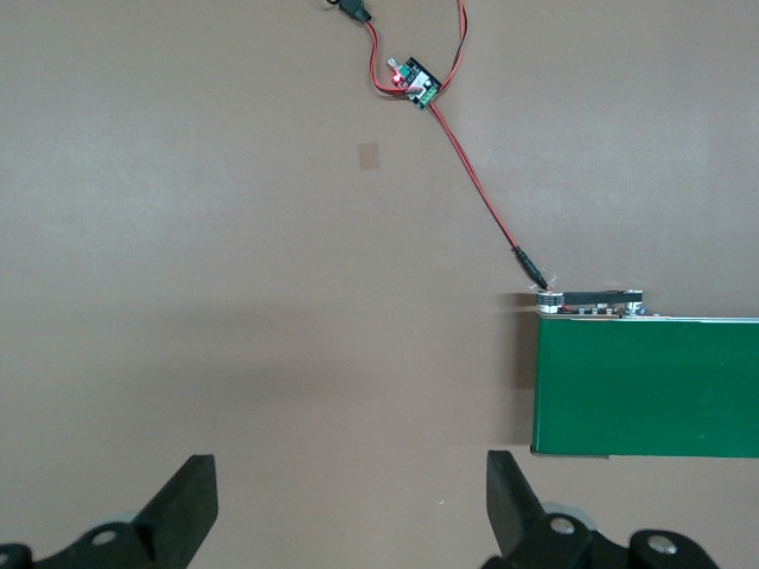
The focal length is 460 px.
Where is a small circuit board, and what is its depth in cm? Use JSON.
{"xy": [412, 76], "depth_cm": 51.3}
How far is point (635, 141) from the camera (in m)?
0.519
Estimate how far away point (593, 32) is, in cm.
50.7
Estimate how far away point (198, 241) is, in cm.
55.6
